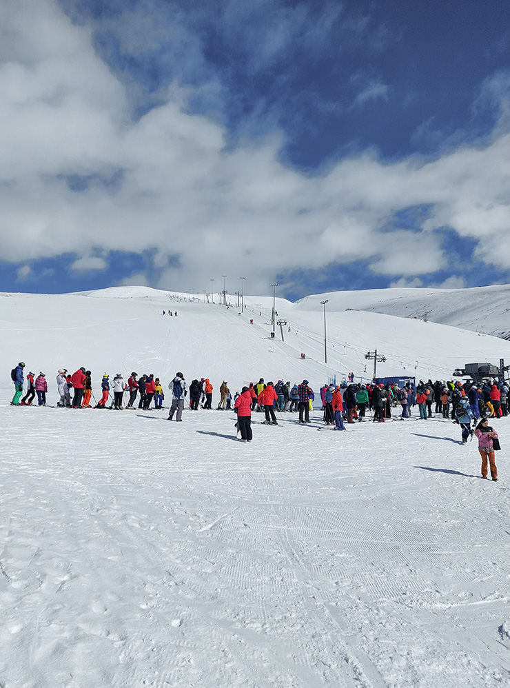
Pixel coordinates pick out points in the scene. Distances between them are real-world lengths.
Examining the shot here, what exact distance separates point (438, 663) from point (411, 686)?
375 millimetres

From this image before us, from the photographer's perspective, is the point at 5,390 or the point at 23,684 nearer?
the point at 23,684

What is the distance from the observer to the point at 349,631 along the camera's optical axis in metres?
3.36

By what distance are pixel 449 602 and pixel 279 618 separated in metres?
1.64

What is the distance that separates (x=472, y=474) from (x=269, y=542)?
6.02m

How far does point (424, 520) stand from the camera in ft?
20.3

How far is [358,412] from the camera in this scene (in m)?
20.9

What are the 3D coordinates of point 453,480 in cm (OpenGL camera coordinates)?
(399, -273, -859)

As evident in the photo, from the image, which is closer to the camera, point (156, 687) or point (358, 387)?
point (156, 687)

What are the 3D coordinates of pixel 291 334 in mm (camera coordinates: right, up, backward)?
(4894, 1235, -56875)

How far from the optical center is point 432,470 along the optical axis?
932 cm

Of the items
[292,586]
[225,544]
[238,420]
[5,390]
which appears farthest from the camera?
[5,390]

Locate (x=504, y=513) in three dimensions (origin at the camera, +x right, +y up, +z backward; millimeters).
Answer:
(3847, -2616, -6598)

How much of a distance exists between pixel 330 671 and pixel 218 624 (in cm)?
92

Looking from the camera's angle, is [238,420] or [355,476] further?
[238,420]

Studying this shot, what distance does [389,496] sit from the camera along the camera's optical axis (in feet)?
24.3

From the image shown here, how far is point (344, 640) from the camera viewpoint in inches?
128

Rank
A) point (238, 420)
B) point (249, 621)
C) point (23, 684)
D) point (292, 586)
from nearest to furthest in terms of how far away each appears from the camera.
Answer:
point (23, 684) < point (249, 621) < point (292, 586) < point (238, 420)

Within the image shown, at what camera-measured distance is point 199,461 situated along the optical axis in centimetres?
927

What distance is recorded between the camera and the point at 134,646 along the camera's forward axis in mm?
3010

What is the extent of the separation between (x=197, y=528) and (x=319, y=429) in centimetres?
981

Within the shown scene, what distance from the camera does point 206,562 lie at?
14.6 ft

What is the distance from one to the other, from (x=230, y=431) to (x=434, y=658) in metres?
10.7
